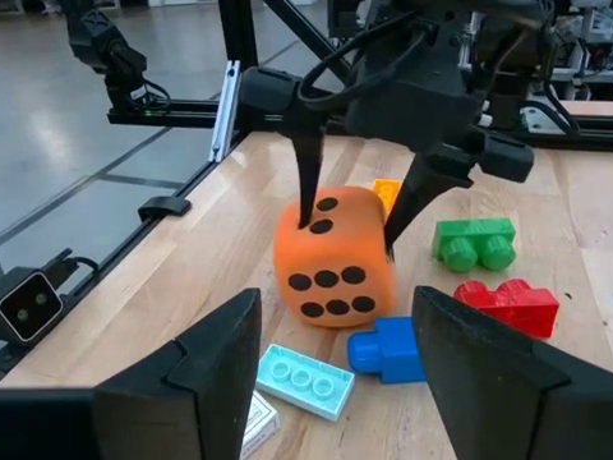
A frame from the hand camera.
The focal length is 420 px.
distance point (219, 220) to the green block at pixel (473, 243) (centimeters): 26
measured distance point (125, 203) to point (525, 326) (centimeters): 209
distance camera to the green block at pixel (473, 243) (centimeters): 36
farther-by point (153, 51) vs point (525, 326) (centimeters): 395
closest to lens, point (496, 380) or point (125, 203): point (496, 380)
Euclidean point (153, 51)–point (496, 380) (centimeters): 487
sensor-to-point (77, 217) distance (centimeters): 200
